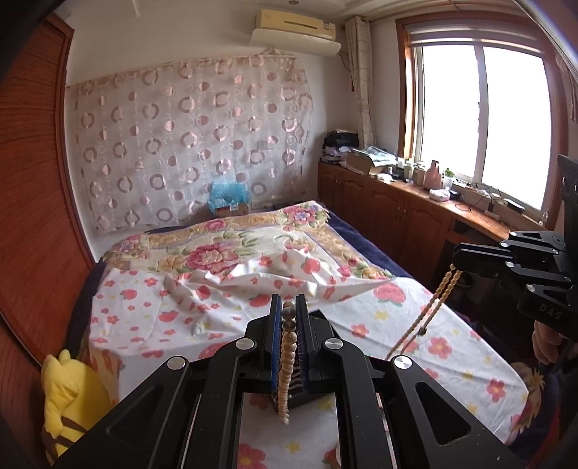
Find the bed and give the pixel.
column 223, row 274
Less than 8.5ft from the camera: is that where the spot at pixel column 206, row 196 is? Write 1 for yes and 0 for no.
1
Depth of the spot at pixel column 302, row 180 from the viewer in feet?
7.3ft
